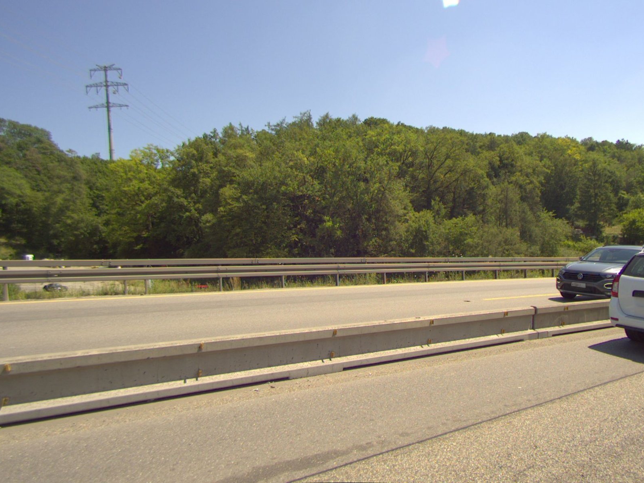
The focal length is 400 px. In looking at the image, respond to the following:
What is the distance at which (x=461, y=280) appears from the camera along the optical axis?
1440 centimetres

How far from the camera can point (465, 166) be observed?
7076cm

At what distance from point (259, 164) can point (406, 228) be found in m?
24.5

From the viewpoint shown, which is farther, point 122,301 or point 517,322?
point 122,301

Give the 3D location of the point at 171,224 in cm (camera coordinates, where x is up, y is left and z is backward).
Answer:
(327, 2980, -8097)

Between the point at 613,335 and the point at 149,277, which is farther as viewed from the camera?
the point at 149,277

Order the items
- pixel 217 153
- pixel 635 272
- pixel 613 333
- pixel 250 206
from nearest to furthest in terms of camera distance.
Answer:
pixel 635 272 < pixel 613 333 < pixel 250 206 < pixel 217 153

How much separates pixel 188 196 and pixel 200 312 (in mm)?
72712

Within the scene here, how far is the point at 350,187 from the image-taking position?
227 feet

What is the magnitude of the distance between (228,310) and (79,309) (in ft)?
9.43

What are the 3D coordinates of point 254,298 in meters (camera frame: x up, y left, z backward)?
(-1.33, 1.64, -9.83)

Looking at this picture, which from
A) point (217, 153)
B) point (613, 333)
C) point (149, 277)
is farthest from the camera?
point (217, 153)

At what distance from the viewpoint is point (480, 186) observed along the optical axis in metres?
72.9

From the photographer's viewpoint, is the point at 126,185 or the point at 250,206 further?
the point at 126,185

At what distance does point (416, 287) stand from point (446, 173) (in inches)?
2595

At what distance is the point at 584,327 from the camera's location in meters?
6.84

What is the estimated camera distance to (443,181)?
242 feet

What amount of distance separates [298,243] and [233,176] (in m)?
17.0

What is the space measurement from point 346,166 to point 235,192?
18921mm

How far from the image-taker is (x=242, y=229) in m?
62.7

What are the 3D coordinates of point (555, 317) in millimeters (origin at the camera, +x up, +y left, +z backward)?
(-1283, -4084, -6672)

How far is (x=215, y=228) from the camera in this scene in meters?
73.8

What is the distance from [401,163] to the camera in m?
75.6
